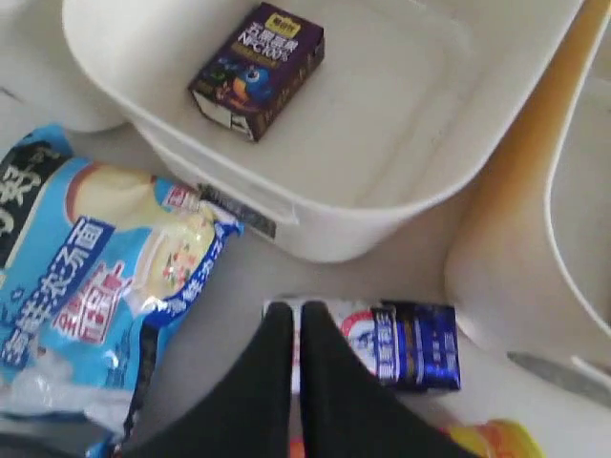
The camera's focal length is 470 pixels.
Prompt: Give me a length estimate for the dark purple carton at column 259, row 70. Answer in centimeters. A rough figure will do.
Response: Around 9 cm

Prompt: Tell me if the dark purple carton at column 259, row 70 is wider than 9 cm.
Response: No

